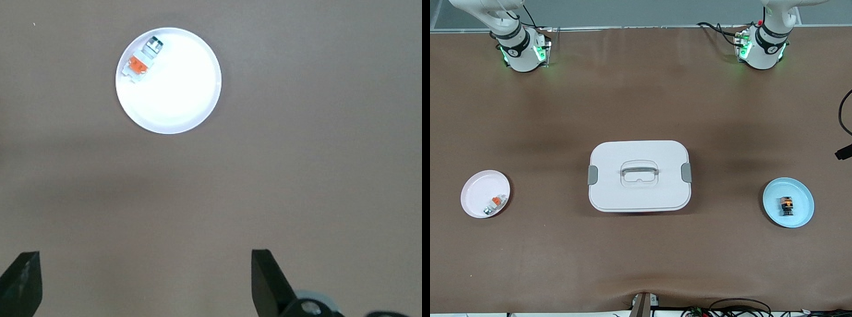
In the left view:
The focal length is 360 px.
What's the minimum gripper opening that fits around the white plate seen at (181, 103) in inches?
about 7.3 inches
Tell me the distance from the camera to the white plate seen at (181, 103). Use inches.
about 25.2 inches
